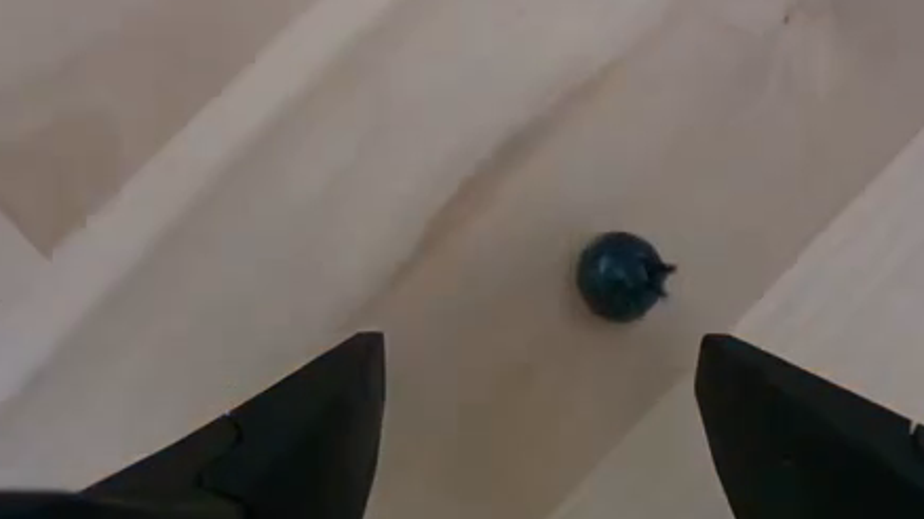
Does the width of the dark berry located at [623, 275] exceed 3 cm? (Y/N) N
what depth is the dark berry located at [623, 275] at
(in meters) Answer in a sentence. The camera sees the dark berry located at [623, 275] at a depth of 0.125 m.
